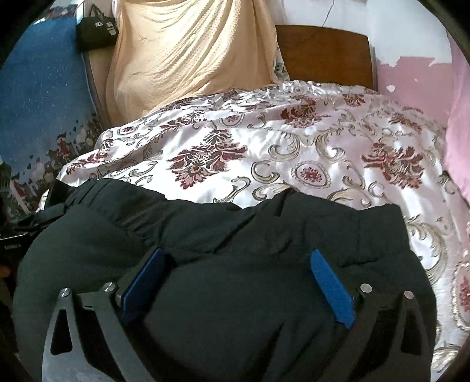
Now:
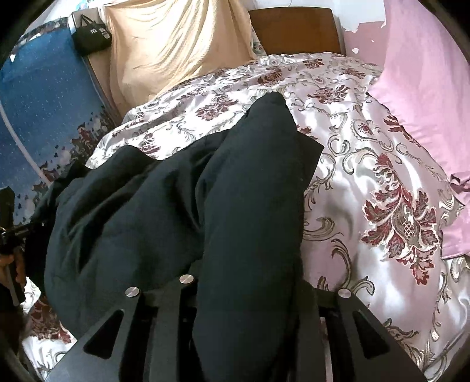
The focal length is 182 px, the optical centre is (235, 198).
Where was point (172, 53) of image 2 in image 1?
[178, 62]
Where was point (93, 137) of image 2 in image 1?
[74, 151]
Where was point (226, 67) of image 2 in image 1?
[240, 88]
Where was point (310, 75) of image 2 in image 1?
[353, 116]
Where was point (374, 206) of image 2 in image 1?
out of view
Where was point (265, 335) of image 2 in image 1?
on the gripper
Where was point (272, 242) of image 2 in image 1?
moved
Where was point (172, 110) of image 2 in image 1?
[145, 146]
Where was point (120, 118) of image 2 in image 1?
hidden
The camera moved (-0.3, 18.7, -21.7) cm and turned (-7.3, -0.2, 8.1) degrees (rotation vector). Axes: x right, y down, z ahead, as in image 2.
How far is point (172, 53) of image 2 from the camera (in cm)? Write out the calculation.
Same point in image 1: (178, 62)
Lens distortion: too large to triangulate
Estimated depth ≈ 90.6 cm
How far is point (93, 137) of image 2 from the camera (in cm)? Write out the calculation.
Same point in image 1: (74, 151)
Lens distortion: too large to triangulate
Estimated depth ≈ 88.7 cm
